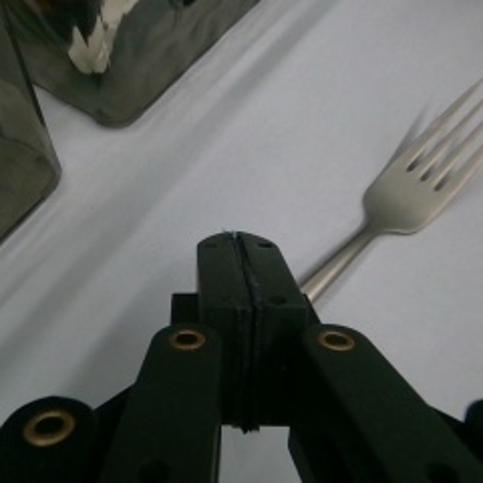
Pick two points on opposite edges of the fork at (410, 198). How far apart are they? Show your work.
True span ≈ 2.5 cm
Opposite edges: (382, 170), (432, 220)
Span in the image = √((432 − 382)² + (220 − 170)²) = 71 px
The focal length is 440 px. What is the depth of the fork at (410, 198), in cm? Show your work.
Distance from the camera = focal length × true span / span in the image = 440 × 2.5 / 71 = 15.5 cm
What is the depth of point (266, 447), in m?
0.109
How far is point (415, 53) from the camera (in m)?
0.196
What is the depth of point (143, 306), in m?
0.134
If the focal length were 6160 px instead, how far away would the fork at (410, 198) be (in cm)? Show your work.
Distance from the camera = focal length × true span / span in the image = 6160 × 2.5 / 71 = 216.9 cm
